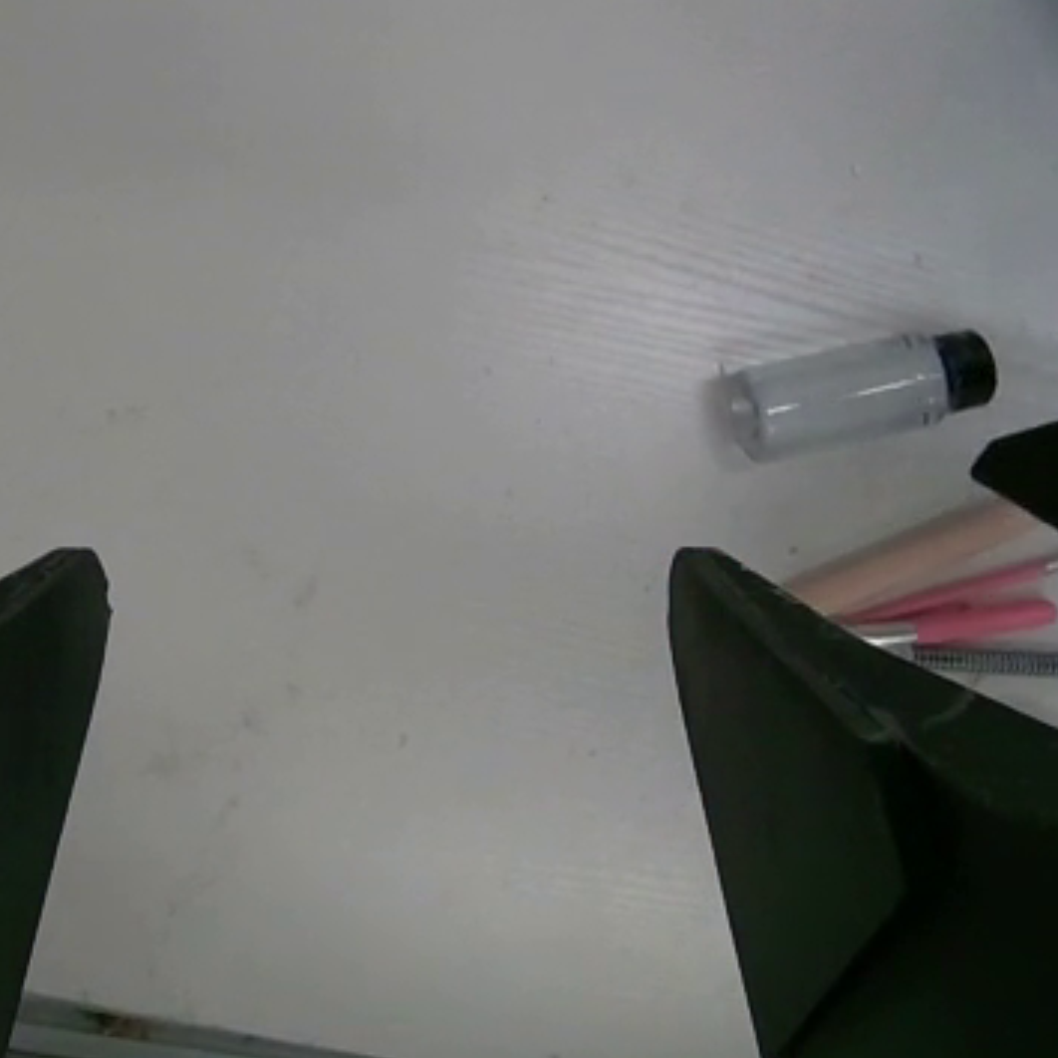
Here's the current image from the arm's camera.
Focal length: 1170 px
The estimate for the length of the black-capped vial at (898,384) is ninety-four millimetres.
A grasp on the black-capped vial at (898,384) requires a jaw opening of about thirty-four millimetres.
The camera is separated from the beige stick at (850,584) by four hundred thirty-nine millimetres.
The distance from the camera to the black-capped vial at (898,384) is four hundred fifteen millimetres.
